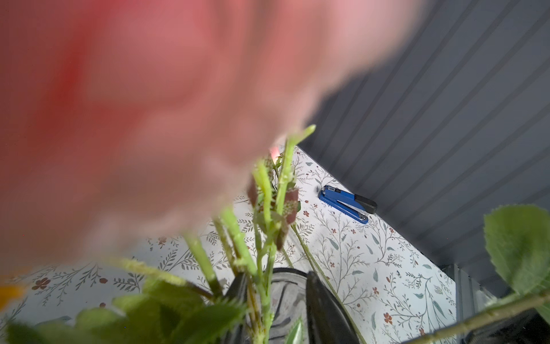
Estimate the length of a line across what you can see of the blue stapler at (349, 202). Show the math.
Real span: about 14.4 cm
Opposite edges: (321, 189), (370, 213)
Apparent span = sqrt((370 - 321)^2 + (213 - 189)^2) = 55 px
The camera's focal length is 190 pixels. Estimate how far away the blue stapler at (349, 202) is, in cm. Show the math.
Depth = focal length * real span / apparent span = 190 * 14.4 / 55 = 49.7 cm
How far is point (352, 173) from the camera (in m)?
0.679
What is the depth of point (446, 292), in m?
0.473
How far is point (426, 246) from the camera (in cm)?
59.3
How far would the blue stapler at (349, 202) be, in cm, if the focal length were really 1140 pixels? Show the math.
Depth = focal length * real span / apparent span = 1140 * 14.4 / 55 = 298.5 cm
